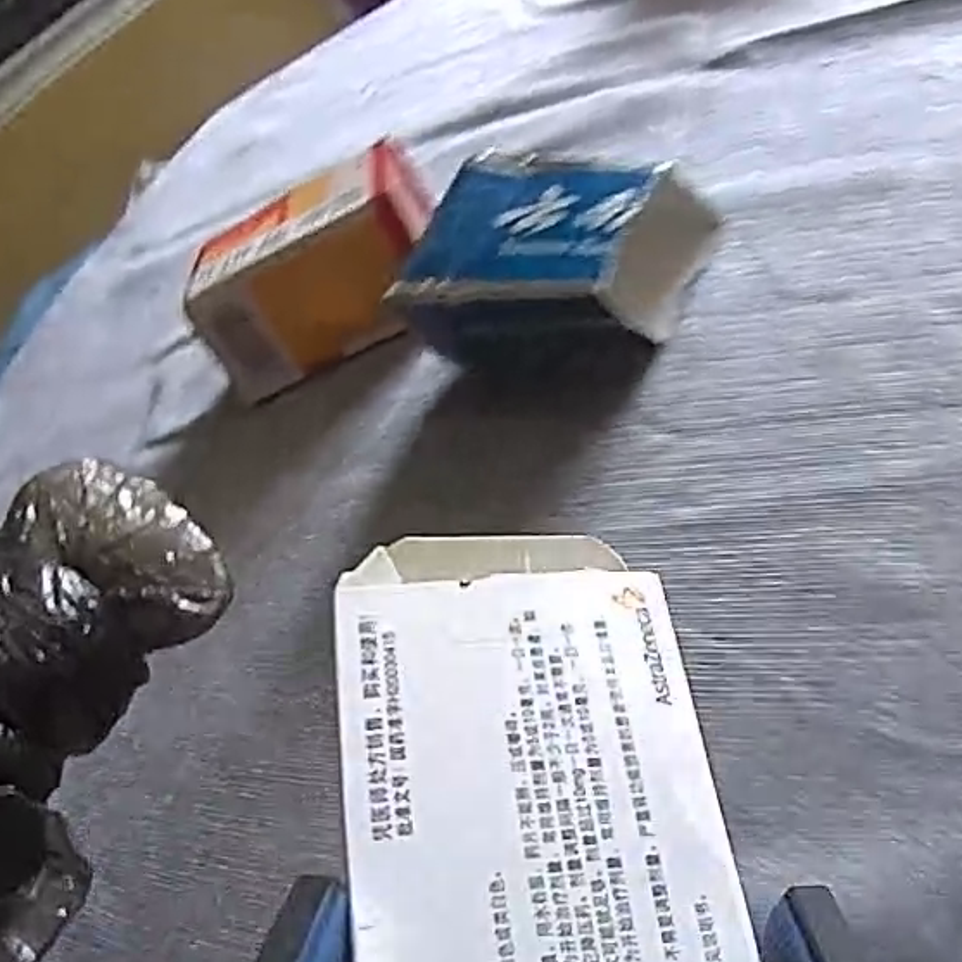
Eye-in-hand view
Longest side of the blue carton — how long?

7.9 cm

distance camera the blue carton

25.0 cm

